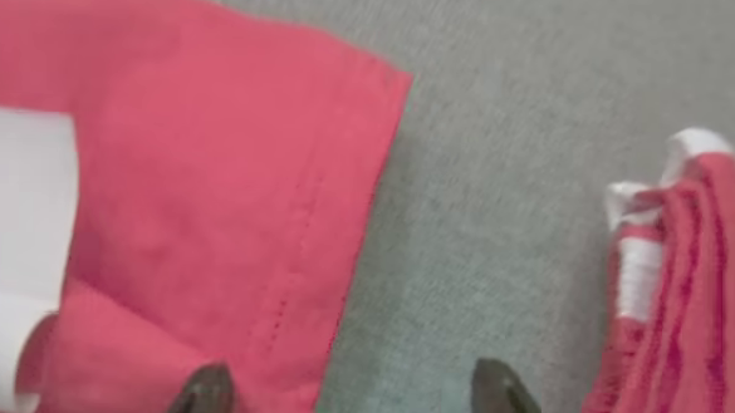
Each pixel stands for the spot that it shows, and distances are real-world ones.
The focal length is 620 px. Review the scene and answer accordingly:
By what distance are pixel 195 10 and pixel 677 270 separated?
0.122 meters

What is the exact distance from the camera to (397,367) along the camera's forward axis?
0.479ft

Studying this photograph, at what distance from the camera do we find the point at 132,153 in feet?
0.428

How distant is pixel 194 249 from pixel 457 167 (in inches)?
3.26

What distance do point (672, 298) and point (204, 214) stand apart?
3.71 inches

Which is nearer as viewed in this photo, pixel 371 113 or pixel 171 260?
pixel 171 260

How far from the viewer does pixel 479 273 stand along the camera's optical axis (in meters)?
0.163

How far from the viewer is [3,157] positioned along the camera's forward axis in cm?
11.8

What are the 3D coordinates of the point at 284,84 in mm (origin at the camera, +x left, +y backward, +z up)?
(19, -148, 27)

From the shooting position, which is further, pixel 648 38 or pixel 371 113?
pixel 648 38

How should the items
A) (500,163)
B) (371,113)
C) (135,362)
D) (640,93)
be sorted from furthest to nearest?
(640,93)
(500,163)
(371,113)
(135,362)

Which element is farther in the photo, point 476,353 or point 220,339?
point 476,353

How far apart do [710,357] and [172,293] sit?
0.103m

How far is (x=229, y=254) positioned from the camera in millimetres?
124

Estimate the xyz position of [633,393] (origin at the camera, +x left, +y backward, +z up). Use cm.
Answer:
(-5.1, -11.6, -3.6)

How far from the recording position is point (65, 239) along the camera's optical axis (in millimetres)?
112

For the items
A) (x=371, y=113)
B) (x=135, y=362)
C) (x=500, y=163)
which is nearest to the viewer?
(x=135, y=362)

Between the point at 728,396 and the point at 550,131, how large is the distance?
0.102 meters

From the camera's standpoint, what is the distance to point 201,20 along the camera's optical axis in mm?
155

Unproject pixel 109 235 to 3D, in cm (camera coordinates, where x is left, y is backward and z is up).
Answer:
(5.2, -12.4, -0.6)

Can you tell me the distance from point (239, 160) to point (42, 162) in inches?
1.49

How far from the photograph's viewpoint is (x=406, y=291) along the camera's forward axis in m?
0.156

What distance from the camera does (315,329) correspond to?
4.82 inches
